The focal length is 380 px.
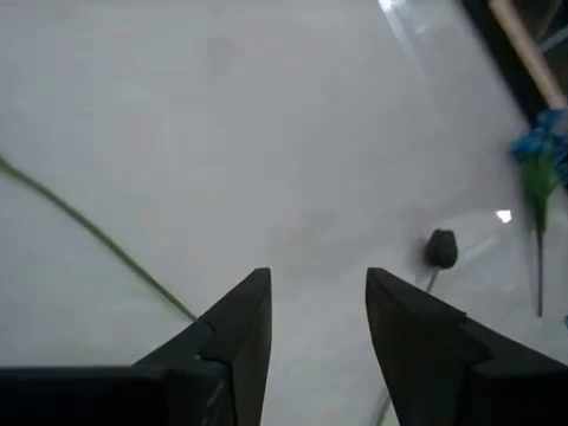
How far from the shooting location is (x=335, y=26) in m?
0.511

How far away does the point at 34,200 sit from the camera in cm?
28.4

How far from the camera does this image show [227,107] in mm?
391

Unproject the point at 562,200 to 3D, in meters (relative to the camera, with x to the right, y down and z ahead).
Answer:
(0.480, -0.022, 0.652)

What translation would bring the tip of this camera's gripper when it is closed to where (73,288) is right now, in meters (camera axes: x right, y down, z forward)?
(-0.164, 0.035, 0.168)

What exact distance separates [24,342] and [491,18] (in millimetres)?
862

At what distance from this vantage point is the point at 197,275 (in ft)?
1.058

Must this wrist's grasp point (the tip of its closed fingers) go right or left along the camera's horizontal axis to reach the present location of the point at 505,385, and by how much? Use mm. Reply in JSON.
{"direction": "right", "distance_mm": 18}

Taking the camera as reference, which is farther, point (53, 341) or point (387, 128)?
point (387, 128)

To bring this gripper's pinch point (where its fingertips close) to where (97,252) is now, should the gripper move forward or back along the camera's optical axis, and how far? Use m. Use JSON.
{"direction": "forward", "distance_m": 0.183}

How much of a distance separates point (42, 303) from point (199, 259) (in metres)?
0.117

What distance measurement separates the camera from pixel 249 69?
41.9cm

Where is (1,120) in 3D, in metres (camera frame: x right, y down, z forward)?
(-0.214, -0.071, 0.290)

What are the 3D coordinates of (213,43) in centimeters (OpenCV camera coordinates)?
(-7.5, -18.0, 40.7)

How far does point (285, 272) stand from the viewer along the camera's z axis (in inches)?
14.27

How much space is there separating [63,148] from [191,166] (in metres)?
0.103

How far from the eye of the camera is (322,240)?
1.290ft

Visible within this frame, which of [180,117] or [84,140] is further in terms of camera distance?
[180,117]

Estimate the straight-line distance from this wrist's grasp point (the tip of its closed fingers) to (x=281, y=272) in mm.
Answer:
253

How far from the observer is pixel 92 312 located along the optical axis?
0.278m

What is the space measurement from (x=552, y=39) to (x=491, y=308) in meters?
3.092

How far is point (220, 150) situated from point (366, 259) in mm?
190

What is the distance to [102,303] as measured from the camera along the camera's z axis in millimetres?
283

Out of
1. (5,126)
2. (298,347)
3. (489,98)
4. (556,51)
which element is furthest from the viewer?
(556,51)

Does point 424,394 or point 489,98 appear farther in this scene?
point 489,98

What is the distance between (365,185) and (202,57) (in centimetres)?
22.5

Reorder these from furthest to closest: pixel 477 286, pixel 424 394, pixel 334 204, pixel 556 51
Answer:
pixel 556 51
pixel 477 286
pixel 334 204
pixel 424 394
